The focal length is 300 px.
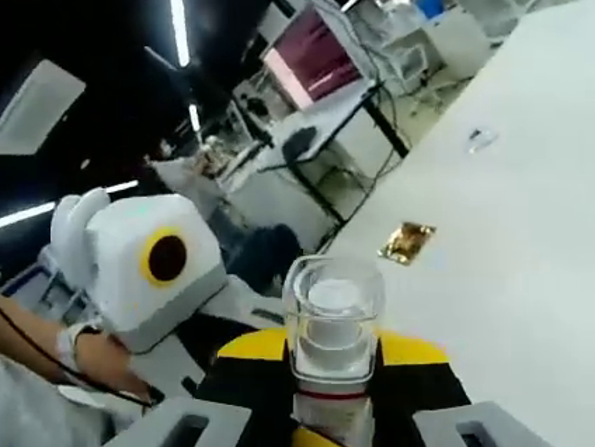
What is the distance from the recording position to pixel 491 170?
32.3 cm

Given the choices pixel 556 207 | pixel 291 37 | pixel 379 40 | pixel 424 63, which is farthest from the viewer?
pixel 379 40

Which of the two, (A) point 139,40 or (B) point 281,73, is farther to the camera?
(A) point 139,40

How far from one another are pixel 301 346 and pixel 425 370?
4.0 centimetres

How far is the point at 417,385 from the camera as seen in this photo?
6.9 centimetres

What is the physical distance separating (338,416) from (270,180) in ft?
5.495

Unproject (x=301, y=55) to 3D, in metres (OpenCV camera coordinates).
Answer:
(0.001, -0.426, 0.672)

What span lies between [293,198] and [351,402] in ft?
5.606

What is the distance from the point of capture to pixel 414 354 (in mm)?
86

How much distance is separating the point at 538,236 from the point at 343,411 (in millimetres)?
246

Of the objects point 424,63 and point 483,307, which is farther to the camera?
point 424,63

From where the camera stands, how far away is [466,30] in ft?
5.605

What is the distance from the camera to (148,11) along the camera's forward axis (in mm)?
2058

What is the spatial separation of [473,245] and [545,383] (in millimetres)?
173

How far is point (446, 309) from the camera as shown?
9.65 inches

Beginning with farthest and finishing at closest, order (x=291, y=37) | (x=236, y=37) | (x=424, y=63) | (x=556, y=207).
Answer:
(x=424, y=63) → (x=236, y=37) → (x=291, y=37) → (x=556, y=207)

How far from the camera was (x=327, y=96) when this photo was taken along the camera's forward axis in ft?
2.372

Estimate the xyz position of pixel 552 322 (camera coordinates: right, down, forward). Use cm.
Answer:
(18.6, 8.1, 15.3)

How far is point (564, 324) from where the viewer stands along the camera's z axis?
14.2 cm

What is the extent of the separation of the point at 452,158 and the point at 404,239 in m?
0.167

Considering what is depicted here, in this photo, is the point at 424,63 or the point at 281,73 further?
the point at 424,63

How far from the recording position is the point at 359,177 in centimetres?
200.5

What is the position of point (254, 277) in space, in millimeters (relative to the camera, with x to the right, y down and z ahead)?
(-202, 255, 1372)
